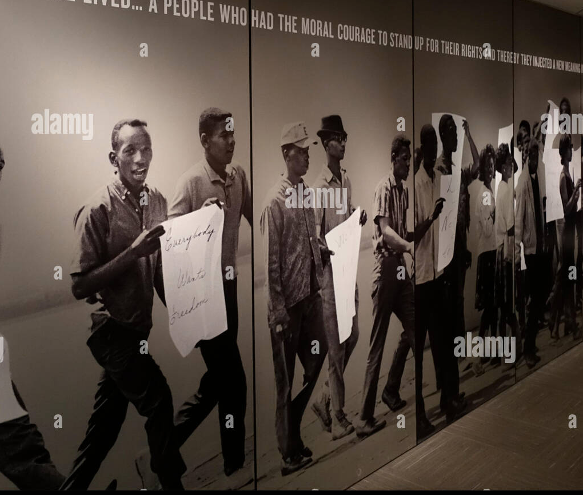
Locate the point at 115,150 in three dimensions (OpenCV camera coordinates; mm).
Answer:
(-859, -474, 2687)

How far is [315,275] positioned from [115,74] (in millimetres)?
1646

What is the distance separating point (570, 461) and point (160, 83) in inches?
144

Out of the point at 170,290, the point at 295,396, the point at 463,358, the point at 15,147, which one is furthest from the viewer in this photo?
the point at 463,358

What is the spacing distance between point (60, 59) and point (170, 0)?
2.11 ft

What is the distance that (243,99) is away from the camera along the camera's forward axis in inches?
120

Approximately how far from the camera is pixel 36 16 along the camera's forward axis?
8.06ft

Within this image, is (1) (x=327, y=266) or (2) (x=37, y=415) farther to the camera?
(1) (x=327, y=266)

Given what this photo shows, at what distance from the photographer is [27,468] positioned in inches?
99.5

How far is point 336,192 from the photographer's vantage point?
3551mm

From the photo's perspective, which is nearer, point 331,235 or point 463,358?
point 331,235

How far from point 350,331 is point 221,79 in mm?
1836

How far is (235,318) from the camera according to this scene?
3.12m

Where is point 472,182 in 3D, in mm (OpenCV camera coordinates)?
(1550, -560, 4587)

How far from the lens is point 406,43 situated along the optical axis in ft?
12.7

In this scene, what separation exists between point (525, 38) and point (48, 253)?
463 cm

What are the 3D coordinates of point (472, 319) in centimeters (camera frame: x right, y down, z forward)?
(157, 62, 468)

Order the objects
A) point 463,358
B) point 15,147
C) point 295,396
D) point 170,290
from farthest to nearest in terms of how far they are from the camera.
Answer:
1. point 463,358
2. point 295,396
3. point 170,290
4. point 15,147

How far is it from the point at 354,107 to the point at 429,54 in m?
0.95

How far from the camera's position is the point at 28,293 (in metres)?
2.51

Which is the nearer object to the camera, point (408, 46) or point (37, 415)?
point (37, 415)

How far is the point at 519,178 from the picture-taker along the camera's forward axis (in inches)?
203

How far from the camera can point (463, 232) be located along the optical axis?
14.8 ft
